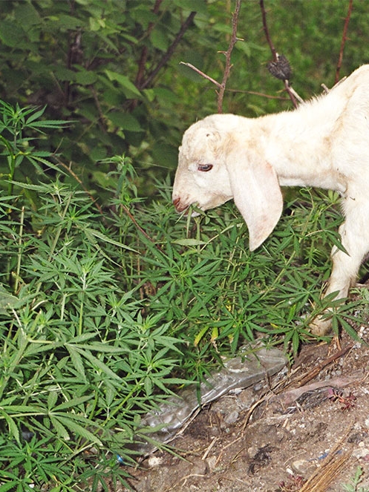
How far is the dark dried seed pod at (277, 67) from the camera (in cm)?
364.3
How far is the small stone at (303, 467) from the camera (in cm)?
258.8
